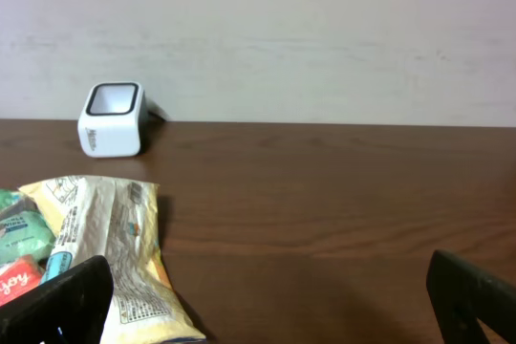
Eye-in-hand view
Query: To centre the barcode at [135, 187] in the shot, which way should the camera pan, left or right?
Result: Left
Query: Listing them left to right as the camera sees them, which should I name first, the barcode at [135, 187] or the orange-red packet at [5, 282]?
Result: The orange-red packet
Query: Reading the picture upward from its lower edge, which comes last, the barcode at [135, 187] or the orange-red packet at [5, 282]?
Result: The barcode
